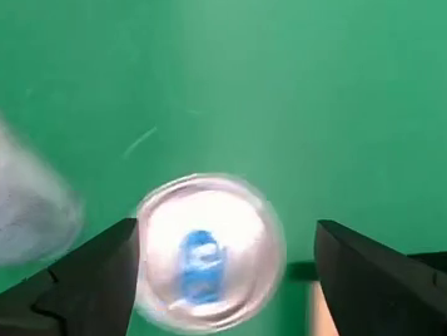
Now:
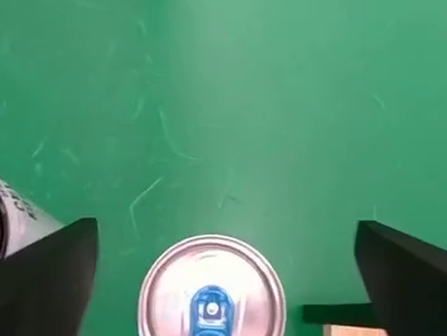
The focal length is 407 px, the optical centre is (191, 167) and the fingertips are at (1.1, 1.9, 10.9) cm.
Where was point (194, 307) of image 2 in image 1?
[185, 248]
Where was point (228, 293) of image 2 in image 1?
[221, 236]
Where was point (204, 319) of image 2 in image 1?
[195, 261]
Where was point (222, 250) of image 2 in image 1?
[218, 189]
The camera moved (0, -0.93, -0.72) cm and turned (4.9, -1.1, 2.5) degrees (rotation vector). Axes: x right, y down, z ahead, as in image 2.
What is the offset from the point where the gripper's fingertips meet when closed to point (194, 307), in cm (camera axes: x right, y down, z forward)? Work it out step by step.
In image 1: (185, 248)
Lens distortion: small
Corrected for the turn = (185, 248) rotated by (-4.9, 1.1, -2.5) degrees = (197, 285)
Shift in y = 285 - 307 = -22 px
Pixels from centre = 285 - 167 = 118 px
Depth = (focal length × move down - pixels from centre × move ahead) / shift = (407 × (-0.93) - 118 × (-0.72)) / (-22) = (-378.51 - (-84.96)) / (-22) = -293.55 / (-22) = 13.3 cm
Right of the camera = (x - centre x) × depth / focal length = (194 - 191) × 13.3 / 407 = 0.1 cm
Down from the camera = (y - centre y) × depth / focal length = (307 - 167) × 13.3 / 407 = 4.6 cm
From the fingertips = (right, down, depth) - fingertips = (0.1, 4.6, 13.3) - (1.1, 1.9, 10.9) = (-1.0, 2.7, 2.4) cm
Is that point where the fingertips would close? no
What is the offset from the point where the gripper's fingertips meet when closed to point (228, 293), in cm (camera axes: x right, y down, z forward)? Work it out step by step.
In image 1: (221, 236)
Lens distortion: small
Corrected for the turn = (221, 236) rotated by (-4.9, 1.1, -2.5) degrees = (233, 271)
Shift in y = 271 - 293 = -22 px
Pixels from centre = 271 - 167 = 104 px
Depth = (focal length × move down - pixels from centre × move ahead) / shift = (407 × (-0.93) - 104 × (-0.72)) / (-22) = (-378.51 - (-74.88)) / (-22) = -303.63 / (-22) = 13.8 cm
Right of the camera = (x - centre x) × depth / focal length = (228 - 191) × 13.8 / 407 = 1.3 cm
Down from the camera = (y - centre y) × depth / focal length = (293 - 167) × 13.8 / 407 = 4.3 cm
From the fingertips = (right, down, depth) - fingertips = (1.3, 4.3, 13.8) - (1.1, 1.9, 10.9) = (0.2, 2.4, 2.9) cm
Is that point where the fingertips would close? no
